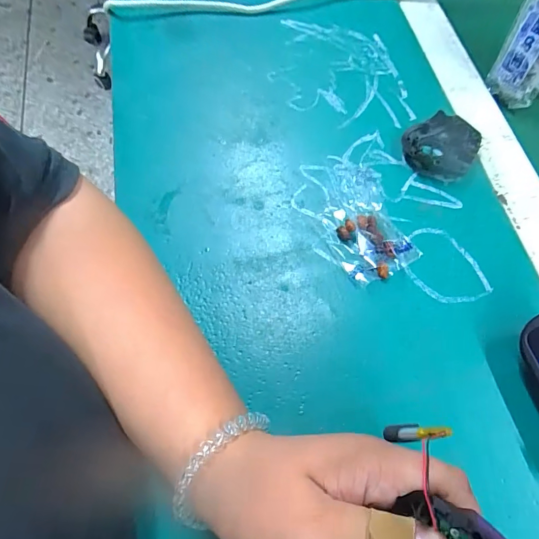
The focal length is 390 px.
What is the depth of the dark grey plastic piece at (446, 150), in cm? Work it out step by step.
Opposite edges: (401, 141), (481, 141)
Real size ≈ 6.7 cm
Size in pixels = 481 - 401 = 80 px
Distance from the camera = focal length × real size / size in pixels = 390 × 6.7 / 80 = 32.7 cm
